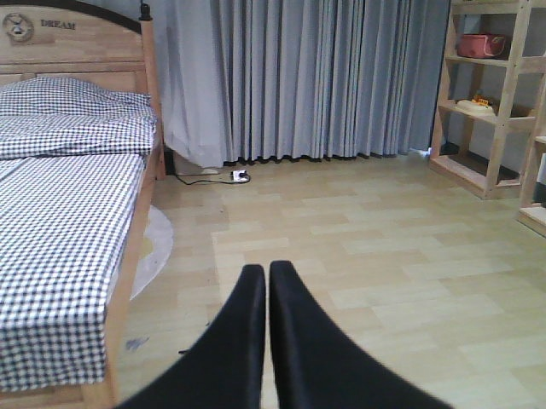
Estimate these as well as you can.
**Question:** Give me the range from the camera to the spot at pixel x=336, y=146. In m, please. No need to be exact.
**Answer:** 3.3 m

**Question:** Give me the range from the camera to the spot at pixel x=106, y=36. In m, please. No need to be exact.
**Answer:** 2.6 m

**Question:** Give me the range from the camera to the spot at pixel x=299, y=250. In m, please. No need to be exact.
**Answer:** 2.0 m

